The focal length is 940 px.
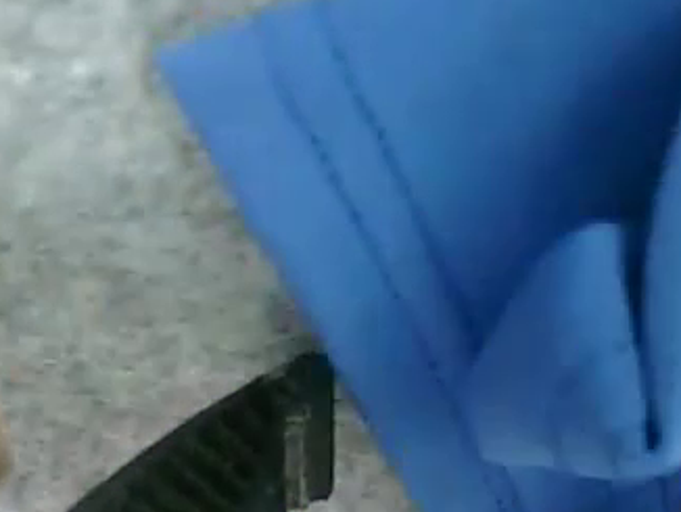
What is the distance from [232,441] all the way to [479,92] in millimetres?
48

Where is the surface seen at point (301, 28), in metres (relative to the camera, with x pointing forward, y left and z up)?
(0.088, 0.004, 0.021)

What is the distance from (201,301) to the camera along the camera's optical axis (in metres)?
0.111

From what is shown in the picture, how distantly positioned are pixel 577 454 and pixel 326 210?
37mm

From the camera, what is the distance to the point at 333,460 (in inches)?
4.70

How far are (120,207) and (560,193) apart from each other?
4.7 cm

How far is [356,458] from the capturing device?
0.126 metres

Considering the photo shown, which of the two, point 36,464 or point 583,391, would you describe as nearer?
point 583,391

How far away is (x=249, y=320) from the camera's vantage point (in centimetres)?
11.2

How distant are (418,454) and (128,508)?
3.8cm

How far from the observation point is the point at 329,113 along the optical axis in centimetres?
9.3

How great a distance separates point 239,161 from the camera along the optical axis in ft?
0.317

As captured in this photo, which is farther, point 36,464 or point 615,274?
point 36,464

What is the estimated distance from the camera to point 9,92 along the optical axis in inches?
3.76

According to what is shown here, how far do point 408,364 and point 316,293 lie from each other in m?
0.015

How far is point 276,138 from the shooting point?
0.095 m

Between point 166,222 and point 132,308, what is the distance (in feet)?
0.045

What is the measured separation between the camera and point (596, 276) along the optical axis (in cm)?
9.3

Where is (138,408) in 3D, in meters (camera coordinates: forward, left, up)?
(0.122, 0.026, -0.019)

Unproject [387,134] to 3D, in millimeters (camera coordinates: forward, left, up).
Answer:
(94, -5, 12)

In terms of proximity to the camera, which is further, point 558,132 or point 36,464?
point 36,464
